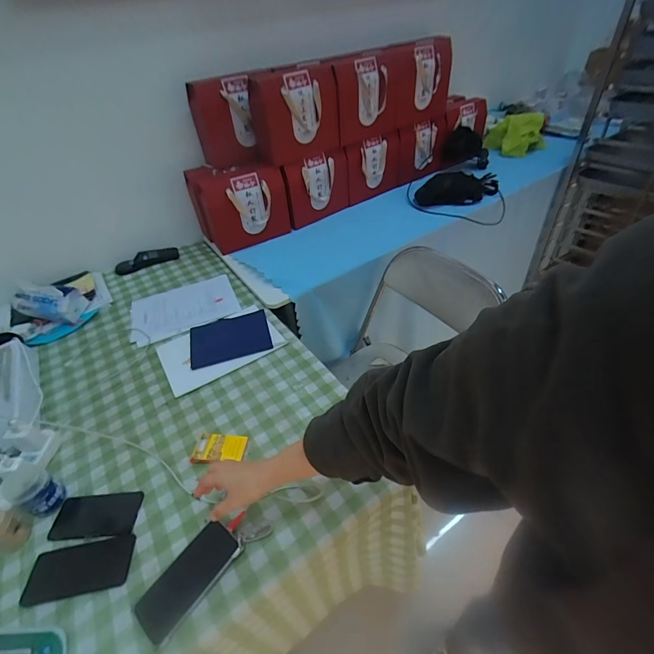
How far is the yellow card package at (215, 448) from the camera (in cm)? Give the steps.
Endpoints: (193, 448), (246, 448)
Actual span ≈ 10.5 cm
Apparent span = 246 - 193 = 53 px
Focal length ≈ 360 px
Distance = focal length · actual span / apparent span = 360 · 10.5 / 53 = 71.3 cm
